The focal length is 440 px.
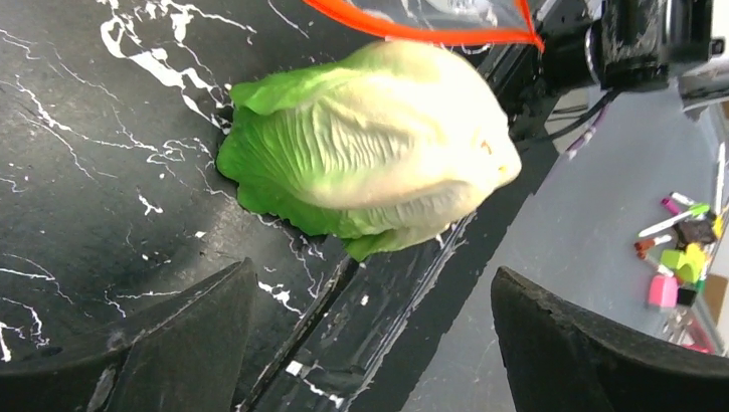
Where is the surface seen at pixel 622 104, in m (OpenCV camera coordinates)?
(0.333, -0.132, 0.550)

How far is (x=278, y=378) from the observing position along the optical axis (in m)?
0.316

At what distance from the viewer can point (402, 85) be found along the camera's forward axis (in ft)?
0.601

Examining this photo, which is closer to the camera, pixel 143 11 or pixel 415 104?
pixel 415 104

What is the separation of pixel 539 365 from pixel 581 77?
38.5 cm

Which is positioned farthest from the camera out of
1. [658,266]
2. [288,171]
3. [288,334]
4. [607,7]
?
[658,266]

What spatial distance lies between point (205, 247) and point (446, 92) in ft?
0.616

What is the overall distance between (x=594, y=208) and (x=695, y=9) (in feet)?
0.825

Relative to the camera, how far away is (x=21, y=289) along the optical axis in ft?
0.771

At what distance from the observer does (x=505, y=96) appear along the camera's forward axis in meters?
0.422

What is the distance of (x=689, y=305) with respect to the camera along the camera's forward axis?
64.2cm

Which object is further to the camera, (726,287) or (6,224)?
(726,287)

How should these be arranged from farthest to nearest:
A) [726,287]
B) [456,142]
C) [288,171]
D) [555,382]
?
[726,287]
[288,171]
[456,142]
[555,382]

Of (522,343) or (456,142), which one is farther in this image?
(456,142)

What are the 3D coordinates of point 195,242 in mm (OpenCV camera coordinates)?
(-108, 24, 281)

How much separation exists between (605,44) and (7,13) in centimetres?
41.6

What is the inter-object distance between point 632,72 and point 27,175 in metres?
0.431

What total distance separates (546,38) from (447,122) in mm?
331

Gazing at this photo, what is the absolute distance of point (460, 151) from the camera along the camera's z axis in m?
0.175

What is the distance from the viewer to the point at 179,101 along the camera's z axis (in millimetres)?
274

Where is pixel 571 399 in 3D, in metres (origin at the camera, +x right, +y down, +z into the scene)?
(0.042, 0.039, 0.085)

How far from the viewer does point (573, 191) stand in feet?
1.640

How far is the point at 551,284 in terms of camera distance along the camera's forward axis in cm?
48.5
